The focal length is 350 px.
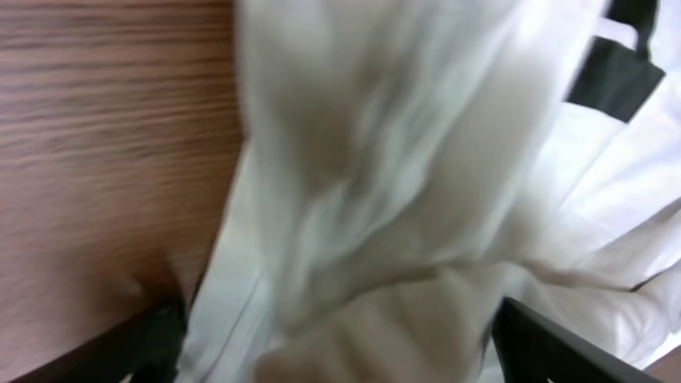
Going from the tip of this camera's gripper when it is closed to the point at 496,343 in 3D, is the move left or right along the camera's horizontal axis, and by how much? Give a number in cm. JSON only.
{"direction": "right", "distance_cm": 4.3}

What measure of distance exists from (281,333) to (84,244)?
62 mm

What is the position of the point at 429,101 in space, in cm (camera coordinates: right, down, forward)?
(2.8, -2.9, 10.9)

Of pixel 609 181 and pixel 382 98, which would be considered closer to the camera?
pixel 382 98

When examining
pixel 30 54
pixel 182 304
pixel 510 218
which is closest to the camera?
pixel 30 54

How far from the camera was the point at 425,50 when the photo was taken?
0.338 ft

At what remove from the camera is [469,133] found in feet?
0.388

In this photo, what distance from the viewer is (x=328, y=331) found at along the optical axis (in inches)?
4.26

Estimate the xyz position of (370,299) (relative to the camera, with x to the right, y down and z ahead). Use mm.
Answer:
(10, 35, 113)

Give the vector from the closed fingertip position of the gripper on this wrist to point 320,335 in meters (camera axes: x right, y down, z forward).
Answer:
(-0.006, 0.011, 0.013)

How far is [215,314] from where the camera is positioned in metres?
0.105

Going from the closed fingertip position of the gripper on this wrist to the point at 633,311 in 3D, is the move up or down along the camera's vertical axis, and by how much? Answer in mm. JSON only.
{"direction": "down", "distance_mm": 21}

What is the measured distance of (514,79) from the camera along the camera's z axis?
116 mm

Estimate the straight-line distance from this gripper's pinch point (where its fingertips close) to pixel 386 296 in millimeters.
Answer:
24

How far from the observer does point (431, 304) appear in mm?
111

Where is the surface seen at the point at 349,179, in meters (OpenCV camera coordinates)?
(0.002, -0.004, 0.107)

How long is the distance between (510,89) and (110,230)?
128 mm

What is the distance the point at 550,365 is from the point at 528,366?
11mm

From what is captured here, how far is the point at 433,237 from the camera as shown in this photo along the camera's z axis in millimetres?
124

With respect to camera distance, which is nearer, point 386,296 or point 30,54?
point 30,54

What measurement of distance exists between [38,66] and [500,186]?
136 millimetres

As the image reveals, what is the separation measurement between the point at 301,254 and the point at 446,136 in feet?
0.202

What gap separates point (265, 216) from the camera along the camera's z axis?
4.02 inches

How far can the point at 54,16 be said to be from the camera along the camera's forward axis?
0.239ft

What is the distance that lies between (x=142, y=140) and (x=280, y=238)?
0.149 ft

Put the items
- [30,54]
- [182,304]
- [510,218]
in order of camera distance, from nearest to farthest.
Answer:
[30,54] < [182,304] < [510,218]
